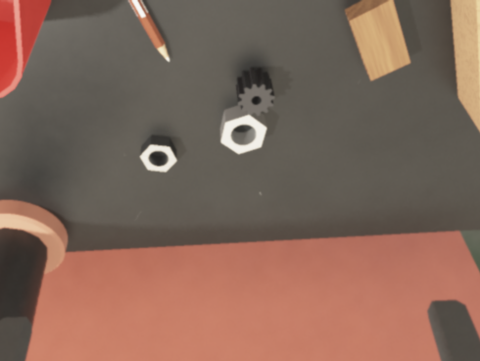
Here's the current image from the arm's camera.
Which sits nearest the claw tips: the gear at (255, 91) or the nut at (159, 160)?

Of the gear at (255, 91) and the nut at (159, 160), the one closer to the gripper's fingertips is the gear.

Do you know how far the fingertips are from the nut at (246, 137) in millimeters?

Distance from the claw tips to the nut at (246, 137) is estimated at 311 mm.

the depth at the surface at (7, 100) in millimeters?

In camera coordinates, the surface at (7, 100) has a depth of 383 mm.

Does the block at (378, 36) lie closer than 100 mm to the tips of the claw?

no

